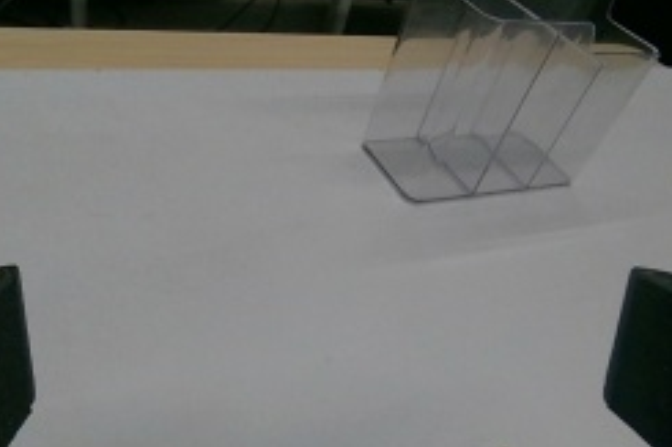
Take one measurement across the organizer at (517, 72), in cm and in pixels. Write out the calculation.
Actual size ≈ 13.3 cm
Edges: (384, 79), (628, 98)
Apparent size = sqrt((628 - 384)^2 + (98 - 79)^2) = 245 px
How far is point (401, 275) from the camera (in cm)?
27.6
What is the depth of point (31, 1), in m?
1.69
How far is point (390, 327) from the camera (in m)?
0.25
